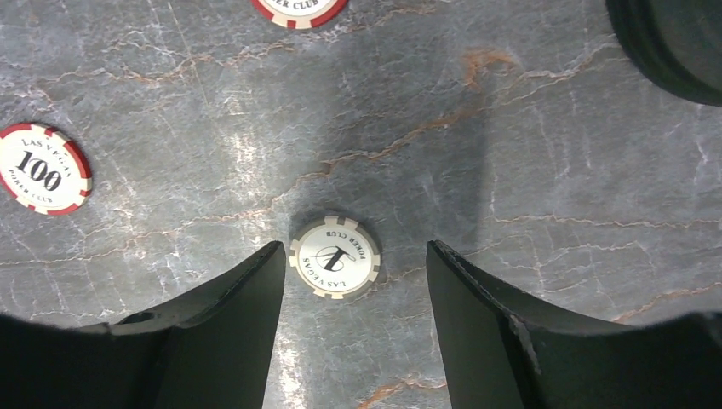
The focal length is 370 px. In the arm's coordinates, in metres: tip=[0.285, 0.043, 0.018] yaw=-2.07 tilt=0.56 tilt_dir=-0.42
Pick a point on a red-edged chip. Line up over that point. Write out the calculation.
Red-edged chip: pixel (46, 176)
Where the gripper would land: (357, 238)
Error right in the picture ≈ -0.132 m
Error up in the picture ≈ 0.026 m
Picture right, in the arm's axes = (cos(yaw), sin(yaw)) = (cos(-2.07), sin(-2.07)) = (-0.479, -0.878)
Picture up, in the arm's axes = (-sin(yaw), cos(yaw)) = (0.878, -0.479)
Move = error right * picture right + error up * picture up = -0.132 * (-0.479, -0.878) + 0.026 * (0.878, -0.479) = (0.086, 0.103) m
New position = tip + move = (0.285, 0.043) + (0.086, 0.103) = (0.371, 0.146) m
Distance to move = sqrt(0.086^2 + 0.103^2) = 0.134 m
Already lined up (within 0.02 m)? 0.134 >= 0.02, so no
